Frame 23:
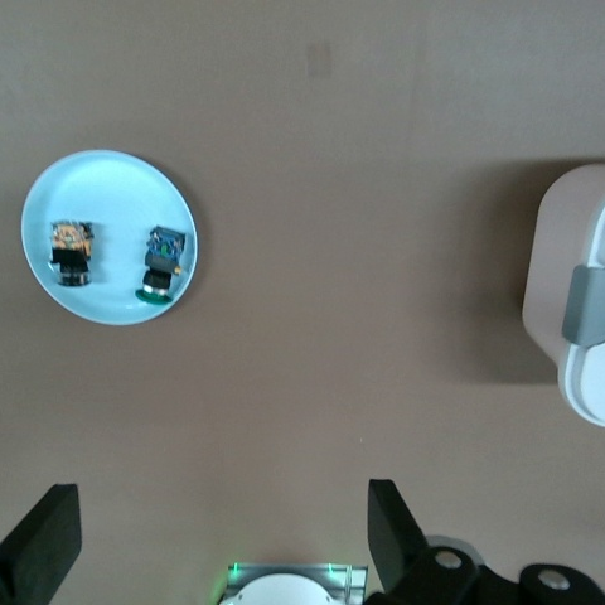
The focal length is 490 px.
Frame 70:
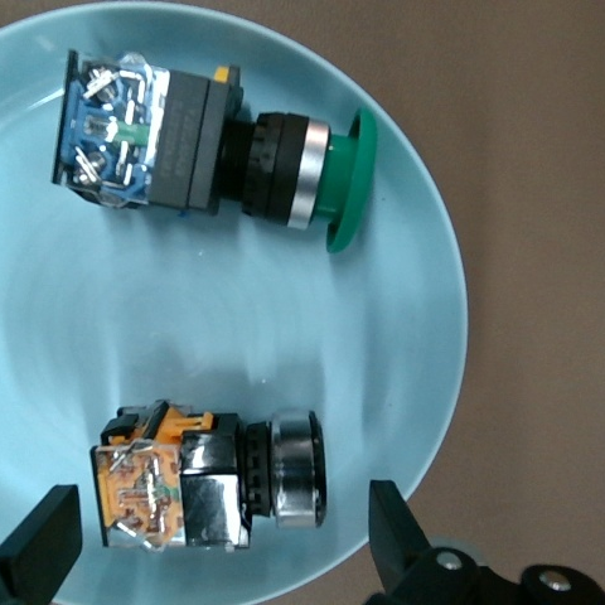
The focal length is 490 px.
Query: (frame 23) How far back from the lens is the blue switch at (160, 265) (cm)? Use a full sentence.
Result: The blue switch at (160, 265) has a depth from the camera of 50.4 centimetres.
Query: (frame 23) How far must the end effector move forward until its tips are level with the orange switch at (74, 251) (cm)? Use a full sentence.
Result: The fingertips would draw level with the orange switch at (74, 251) after a forward move of 34.8 centimetres.
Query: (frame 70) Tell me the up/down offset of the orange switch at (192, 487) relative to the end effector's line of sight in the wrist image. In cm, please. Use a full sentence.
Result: Viewed through the wrist-mounted camera, the orange switch at (192, 487) is displaced vertically from the gripper's boresight by 1.4 centimetres up.
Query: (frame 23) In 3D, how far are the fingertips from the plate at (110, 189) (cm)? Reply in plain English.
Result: Straight-line range from the fingertips to the plate at (110, 189): 41.6 centimetres.
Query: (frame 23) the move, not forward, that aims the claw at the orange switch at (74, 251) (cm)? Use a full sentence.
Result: You point straight at the orange switch at (74, 251) after moving 18.0 centimetres to the left and 9.1 centimetres up.
